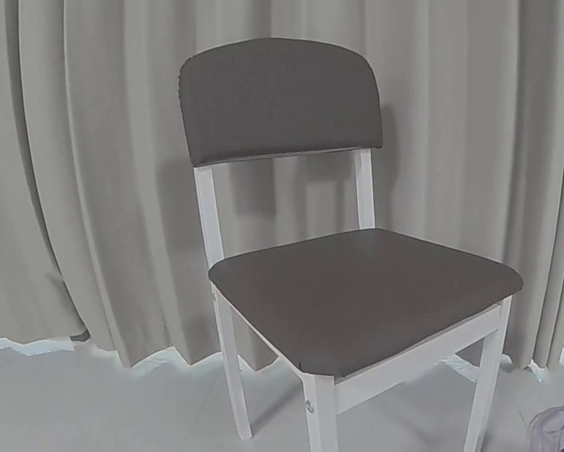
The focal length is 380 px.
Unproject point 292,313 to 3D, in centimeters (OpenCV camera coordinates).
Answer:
(1.0, 9.8, 42.1)

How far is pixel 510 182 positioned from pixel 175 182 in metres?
0.80

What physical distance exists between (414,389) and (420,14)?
0.90 meters

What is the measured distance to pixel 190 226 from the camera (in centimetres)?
98.9

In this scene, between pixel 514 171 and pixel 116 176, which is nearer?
pixel 514 171

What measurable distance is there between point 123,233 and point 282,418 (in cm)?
63.6

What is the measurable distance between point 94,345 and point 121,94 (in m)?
0.82

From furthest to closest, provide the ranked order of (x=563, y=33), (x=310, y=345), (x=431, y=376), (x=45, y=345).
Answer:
(x=45, y=345) → (x=431, y=376) → (x=563, y=33) → (x=310, y=345)

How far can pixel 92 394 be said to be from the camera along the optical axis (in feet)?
3.20

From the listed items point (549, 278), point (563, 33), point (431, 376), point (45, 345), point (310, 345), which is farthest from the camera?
point (45, 345)

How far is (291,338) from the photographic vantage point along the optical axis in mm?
380

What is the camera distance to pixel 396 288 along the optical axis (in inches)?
18.47

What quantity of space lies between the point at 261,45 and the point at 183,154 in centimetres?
39.1

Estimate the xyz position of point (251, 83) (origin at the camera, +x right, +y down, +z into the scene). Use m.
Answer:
(-0.057, -0.238, 0.633)

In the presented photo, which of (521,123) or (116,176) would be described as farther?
(116,176)

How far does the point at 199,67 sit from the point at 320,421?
542mm

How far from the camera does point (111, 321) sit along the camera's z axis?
102.5 centimetres

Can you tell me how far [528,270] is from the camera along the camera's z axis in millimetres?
814

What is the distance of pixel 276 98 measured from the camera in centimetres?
65.5

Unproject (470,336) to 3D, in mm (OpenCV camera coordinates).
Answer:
(264, 155, 473)

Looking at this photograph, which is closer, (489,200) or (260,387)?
(489,200)

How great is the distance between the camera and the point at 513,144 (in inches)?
29.66

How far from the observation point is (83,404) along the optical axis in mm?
934
